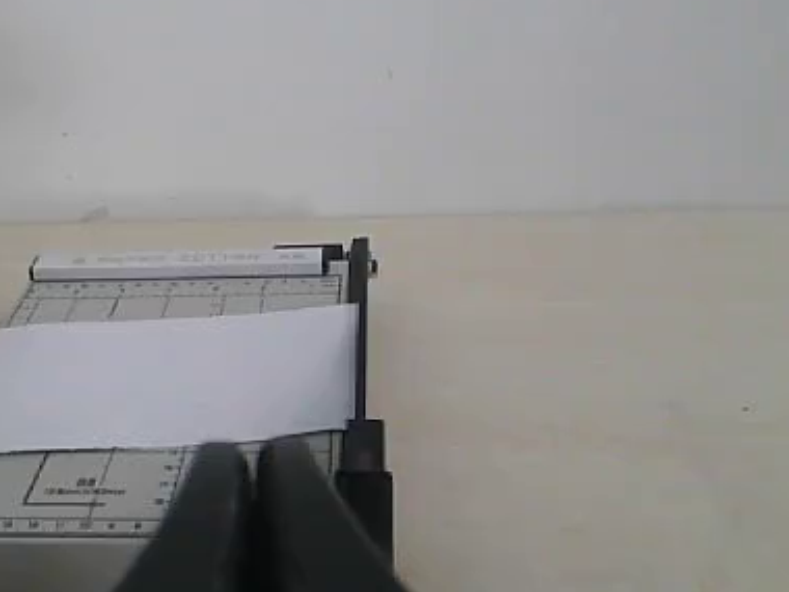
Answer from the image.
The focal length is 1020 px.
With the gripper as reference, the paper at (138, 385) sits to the left.
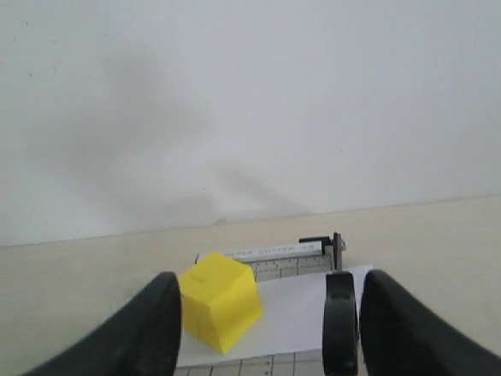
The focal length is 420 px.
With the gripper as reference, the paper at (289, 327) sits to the right.
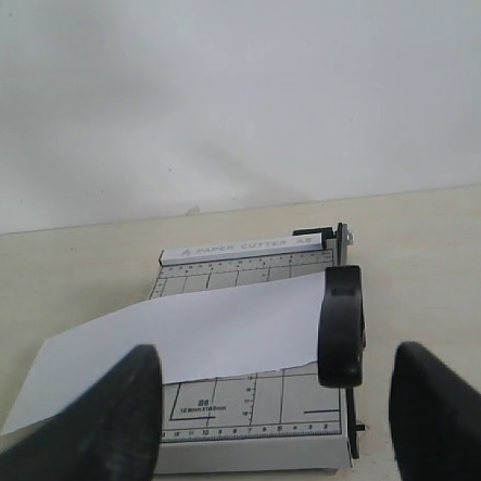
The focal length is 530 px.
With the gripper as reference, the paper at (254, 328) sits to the left.
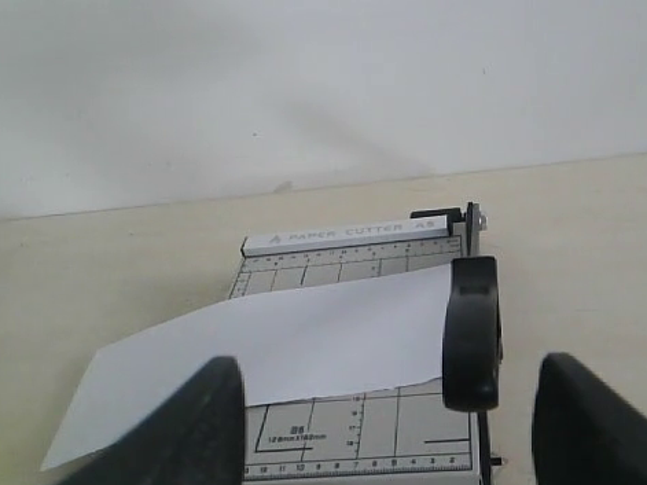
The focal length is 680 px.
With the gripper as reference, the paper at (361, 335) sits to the left.
